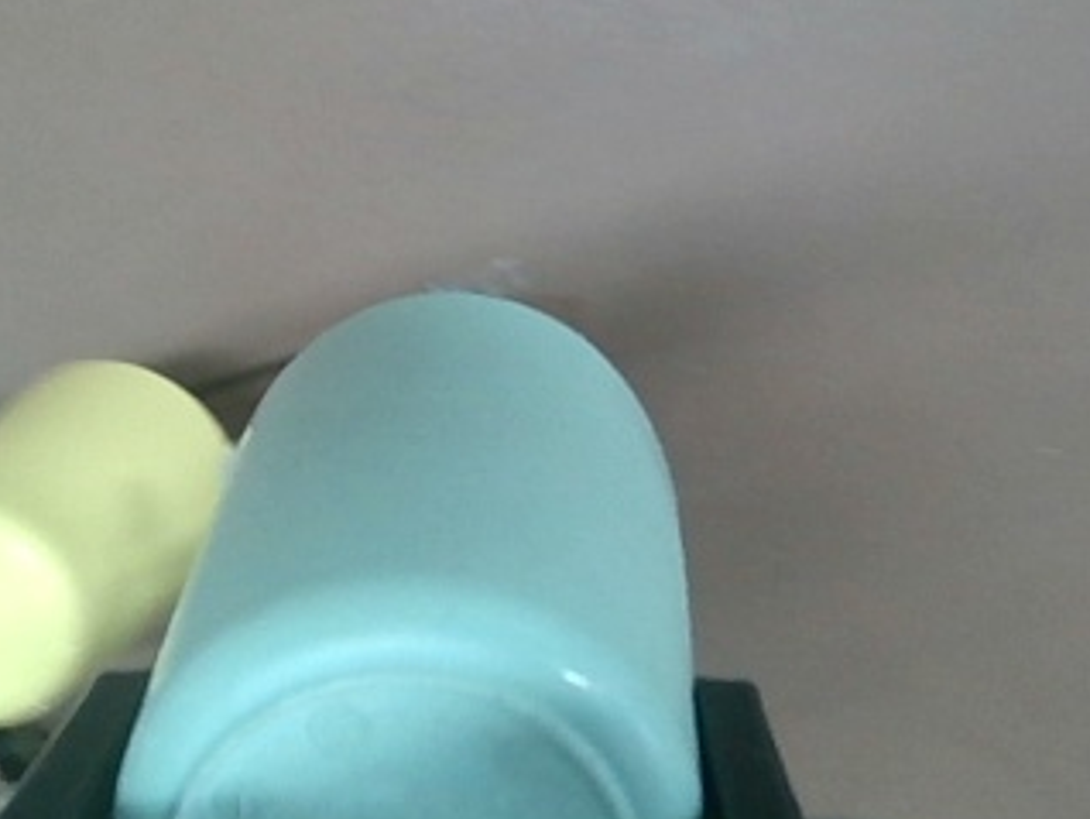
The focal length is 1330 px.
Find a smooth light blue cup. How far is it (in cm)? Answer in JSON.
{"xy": [413, 776], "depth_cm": 11.8}
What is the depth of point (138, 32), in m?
0.45
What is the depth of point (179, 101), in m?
0.45
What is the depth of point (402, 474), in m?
0.14
